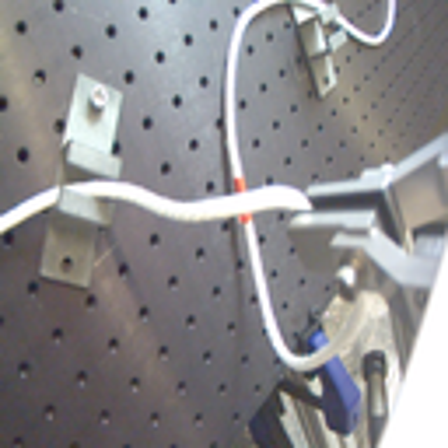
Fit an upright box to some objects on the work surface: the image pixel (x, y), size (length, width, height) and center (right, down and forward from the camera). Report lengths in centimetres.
metal bracket: [68, 250], [8.8, 3.0, 2.8], [-7.5, -1.8, 18.7] cm

